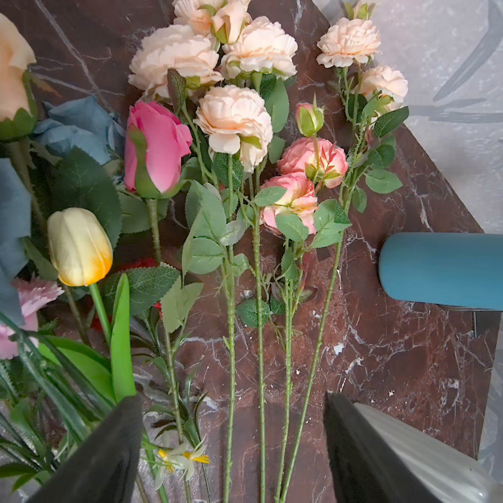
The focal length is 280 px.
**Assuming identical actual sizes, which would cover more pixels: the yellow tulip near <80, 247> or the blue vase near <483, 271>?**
the yellow tulip

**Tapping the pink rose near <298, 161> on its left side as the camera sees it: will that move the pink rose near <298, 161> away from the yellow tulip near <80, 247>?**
yes

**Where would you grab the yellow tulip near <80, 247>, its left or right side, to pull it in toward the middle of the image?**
right

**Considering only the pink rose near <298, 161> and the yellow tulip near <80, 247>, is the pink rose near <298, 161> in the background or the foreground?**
the background

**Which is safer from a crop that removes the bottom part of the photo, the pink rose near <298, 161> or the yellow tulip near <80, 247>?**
the pink rose

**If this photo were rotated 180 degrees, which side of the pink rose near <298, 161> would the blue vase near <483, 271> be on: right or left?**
left

